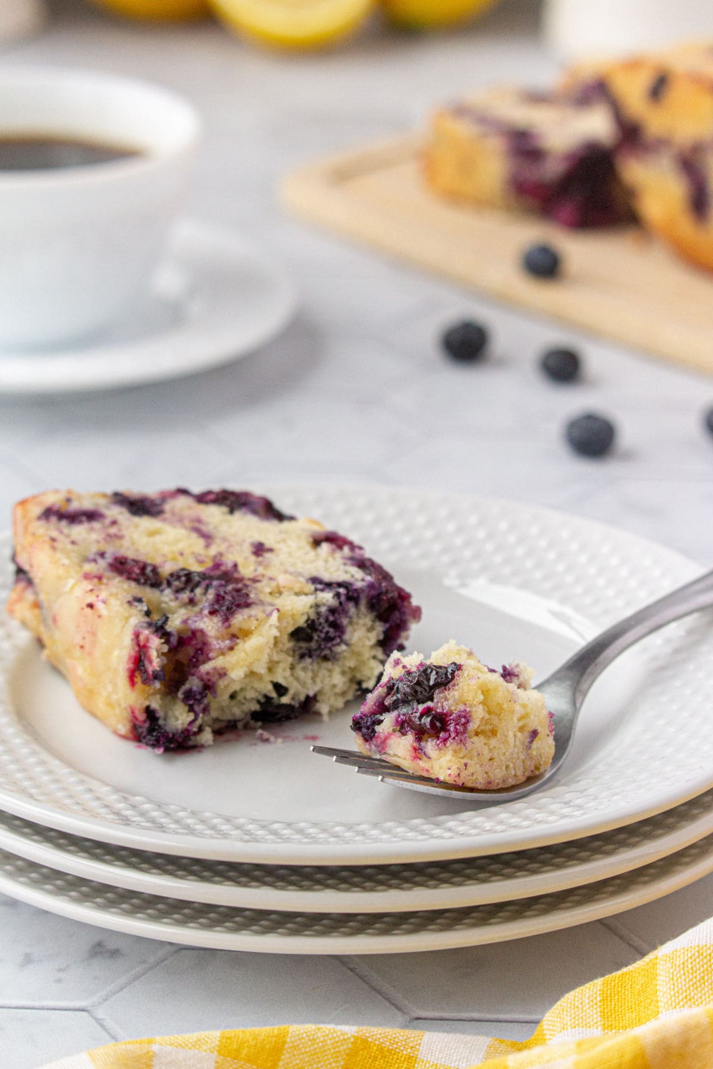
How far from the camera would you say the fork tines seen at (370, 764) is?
The fork tines seen at (370, 764) sits about 431 mm away.
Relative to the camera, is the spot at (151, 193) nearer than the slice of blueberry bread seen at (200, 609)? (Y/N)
N
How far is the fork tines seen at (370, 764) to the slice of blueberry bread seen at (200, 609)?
I'd say 60 mm.
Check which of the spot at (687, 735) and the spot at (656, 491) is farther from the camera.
The spot at (656, 491) is deeper.
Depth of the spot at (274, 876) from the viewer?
Estimated at 411 mm.
